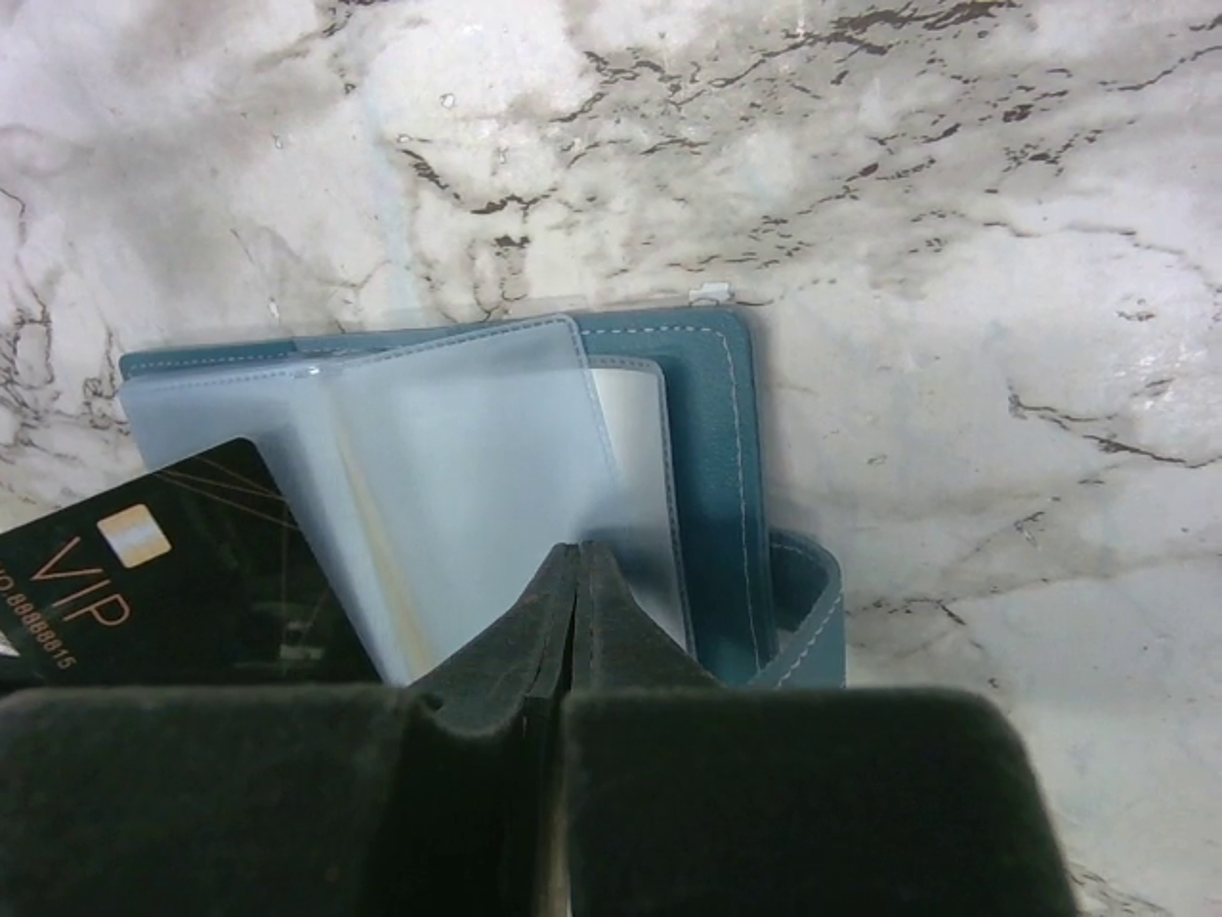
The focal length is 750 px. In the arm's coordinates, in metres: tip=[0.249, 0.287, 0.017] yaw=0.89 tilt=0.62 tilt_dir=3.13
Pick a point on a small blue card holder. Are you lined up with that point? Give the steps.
Small blue card holder: pixel (766, 602)
Going straight down, the gripper lands at: (599, 546)
Gap right in the picture ≈ 0.037 m
Gap up in the picture ≈ 0.000 m
Picture right, in the arm's axes = (cos(yaw), sin(yaw)) = (cos(0.89), sin(0.89)) = (0.629, 0.777)
Picture up, in the arm's axes = (-sin(yaw), cos(yaw)) = (-0.777, 0.629)
Move = gap right × picture right + gap up × picture up = 0.037 × (0.629, 0.777) + 0.000 × (-0.777, 0.629) = (0.023, 0.029) m
Target = tip + move = (0.249, 0.287) + (0.023, 0.029) = (0.272, 0.316) m
Distance to move = √(0.023² + 0.029²) = 0.037 m
Lined up (within 0.02 m)? 0.037 ≥ 0.02, so no
